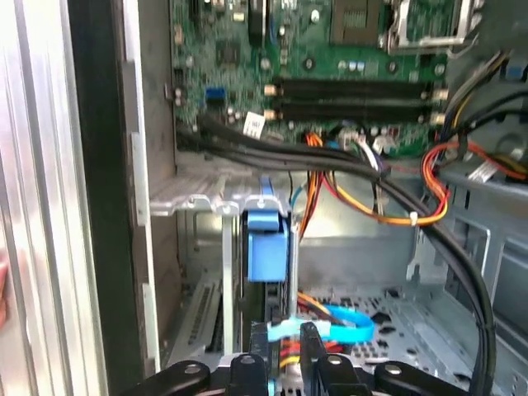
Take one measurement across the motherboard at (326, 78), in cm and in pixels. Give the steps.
True size ≈ 24.1 cm
Opposite edges: (174, 78), (444, 78)
Size in pixels = 444 − 174 = 270 px
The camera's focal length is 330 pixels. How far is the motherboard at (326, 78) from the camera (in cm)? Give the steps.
Distance from the camera = focal length × true size ÷ size in pixels = 330 × 24.1 ÷ 270 = 29.5 cm
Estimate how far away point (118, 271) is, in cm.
16.0
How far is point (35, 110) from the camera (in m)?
0.308
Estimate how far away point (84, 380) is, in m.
0.377
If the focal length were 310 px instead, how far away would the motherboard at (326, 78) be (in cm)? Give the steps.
Distance from the camera = focal length × true size ÷ size in pixels = 310 × 24.1 ÷ 270 = 27.7 cm
